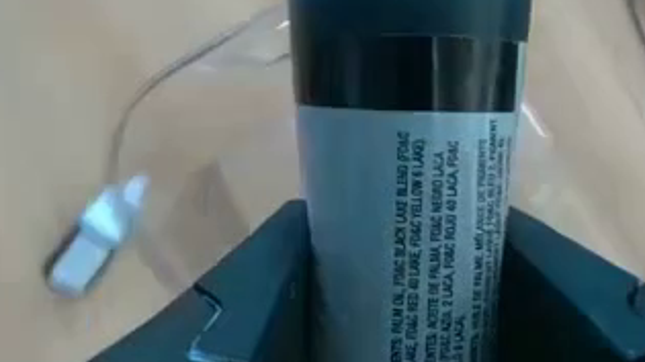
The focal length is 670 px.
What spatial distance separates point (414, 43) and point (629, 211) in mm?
251

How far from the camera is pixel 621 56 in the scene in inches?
11.93

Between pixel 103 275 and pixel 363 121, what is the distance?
0.214 meters

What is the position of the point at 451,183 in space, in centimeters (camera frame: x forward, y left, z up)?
(8.2, -1.6, 0.0)

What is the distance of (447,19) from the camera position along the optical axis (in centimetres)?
7.9

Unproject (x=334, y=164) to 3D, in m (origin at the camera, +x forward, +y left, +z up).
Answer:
(0.086, -0.002, 0.002)

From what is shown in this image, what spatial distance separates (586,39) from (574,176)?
0.065 metres

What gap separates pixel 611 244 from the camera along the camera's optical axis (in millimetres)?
292

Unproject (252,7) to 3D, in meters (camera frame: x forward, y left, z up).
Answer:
(0.289, 0.030, 0.077)

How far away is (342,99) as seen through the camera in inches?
3.29

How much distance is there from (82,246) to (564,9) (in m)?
0.233

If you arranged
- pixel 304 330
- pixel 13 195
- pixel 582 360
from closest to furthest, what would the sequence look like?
pixel 582 360 < pixel 304 330 < pixel 13 195

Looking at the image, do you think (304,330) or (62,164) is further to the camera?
(62,164)

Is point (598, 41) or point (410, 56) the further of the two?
point (598, 41)

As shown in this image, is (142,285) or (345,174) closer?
(345,174)

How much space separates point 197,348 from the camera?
2.51 inches

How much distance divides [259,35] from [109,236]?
10.4cm

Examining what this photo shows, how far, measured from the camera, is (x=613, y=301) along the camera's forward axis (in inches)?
2.77

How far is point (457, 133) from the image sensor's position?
8.1 cm

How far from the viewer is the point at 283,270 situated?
3.19 inches

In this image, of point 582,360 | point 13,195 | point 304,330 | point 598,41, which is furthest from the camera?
point 598,41

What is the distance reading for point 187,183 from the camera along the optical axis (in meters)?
0.278
